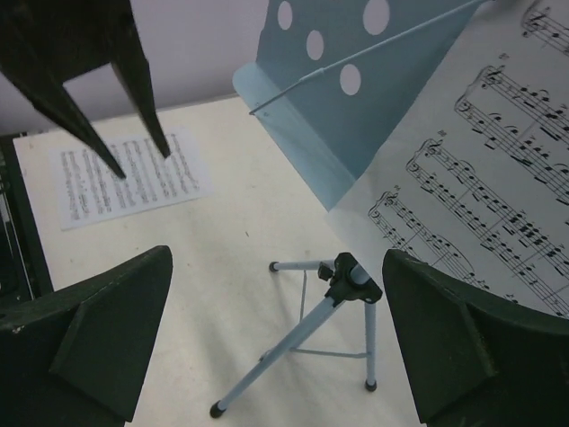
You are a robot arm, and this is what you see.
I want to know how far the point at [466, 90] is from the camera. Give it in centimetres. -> It's roughly 17.0cm from the lens.
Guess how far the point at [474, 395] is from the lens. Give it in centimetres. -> About 7.9cm from the camera.
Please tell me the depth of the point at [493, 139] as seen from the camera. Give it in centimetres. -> About 16.6cm from the camera.
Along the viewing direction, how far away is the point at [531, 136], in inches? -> 6.0in, roughly.
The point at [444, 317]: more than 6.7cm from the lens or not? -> Yes
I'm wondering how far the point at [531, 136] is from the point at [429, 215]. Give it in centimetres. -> 6.3cm
